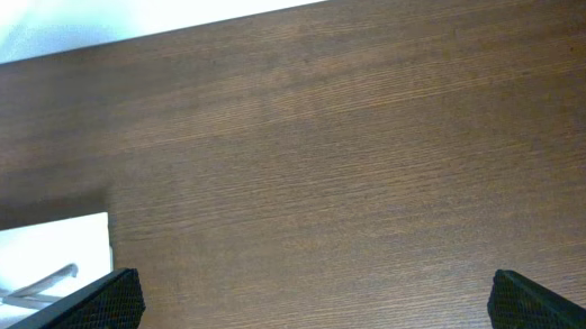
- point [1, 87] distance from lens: 473 mm.
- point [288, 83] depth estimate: 423 mm.
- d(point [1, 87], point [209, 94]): 273 mm.
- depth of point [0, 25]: 417 mm.
